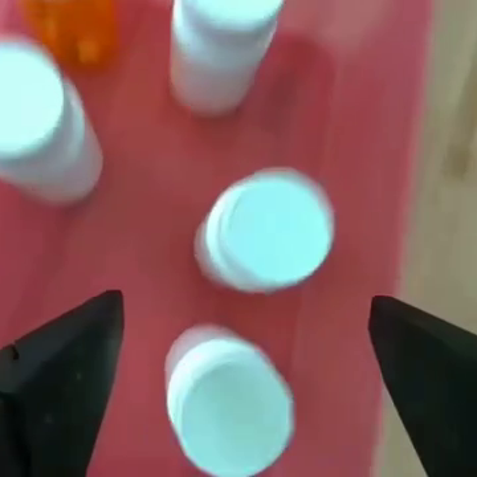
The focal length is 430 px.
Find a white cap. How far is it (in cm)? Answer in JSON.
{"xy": [231, 404], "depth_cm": 12.5}
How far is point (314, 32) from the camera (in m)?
0.220
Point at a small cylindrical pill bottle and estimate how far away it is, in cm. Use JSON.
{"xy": [9, 100], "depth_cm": 12.6}
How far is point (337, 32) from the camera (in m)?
0.222
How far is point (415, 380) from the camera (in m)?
0.087
